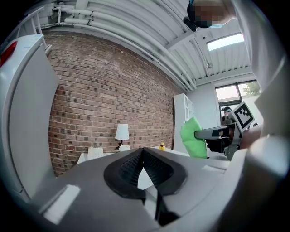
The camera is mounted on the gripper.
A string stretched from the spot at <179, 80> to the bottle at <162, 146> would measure 2.193 m.
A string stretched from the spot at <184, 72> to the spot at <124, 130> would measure 2.094 m.
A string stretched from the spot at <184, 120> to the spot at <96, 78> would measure 1.818 m.
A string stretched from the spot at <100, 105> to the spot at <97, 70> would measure 0.479 m.
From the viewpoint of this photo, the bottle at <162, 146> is 0.650 m away.
